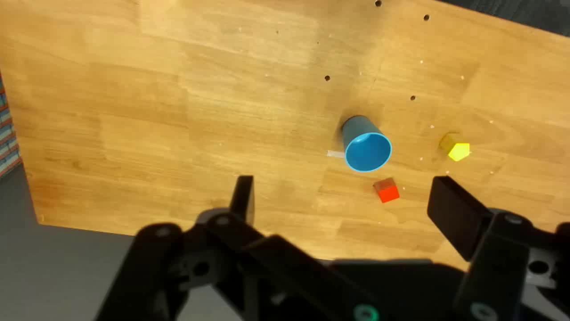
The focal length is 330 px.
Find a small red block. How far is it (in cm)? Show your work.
Position in the image: (387, 190)
Edge pixels: (382, 179), (390, 201)
Span in pixels = sqrt((390 - 382)^2 + (201 - 179)^2) = 23 px
Real span: about 4.7 cm
Depth = focal length * real span / span in pixels = 330 * 4.7 / 23 = 67.4 cm
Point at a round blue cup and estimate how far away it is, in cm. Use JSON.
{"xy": [366, 144], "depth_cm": 62.2}
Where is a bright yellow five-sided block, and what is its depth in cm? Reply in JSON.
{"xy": [455, 146], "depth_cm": 61.1}
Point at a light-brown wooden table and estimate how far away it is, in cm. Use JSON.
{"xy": [133, 133], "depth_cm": 62.4}
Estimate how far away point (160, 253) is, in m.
0.095
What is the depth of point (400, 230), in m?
0.777
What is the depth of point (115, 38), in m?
0.532
